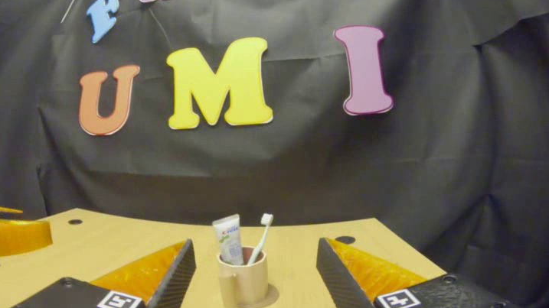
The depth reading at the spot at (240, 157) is 0.739 meters.
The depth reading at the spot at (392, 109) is 0.652 meters.
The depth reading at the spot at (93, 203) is 0.801 meters.
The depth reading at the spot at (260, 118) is 0.730 meters.
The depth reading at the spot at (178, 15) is 0.746 meters.
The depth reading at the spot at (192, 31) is 0.746 meters.
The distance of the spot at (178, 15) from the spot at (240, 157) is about 0.667 meters.
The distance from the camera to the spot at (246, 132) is 0.740 meters.
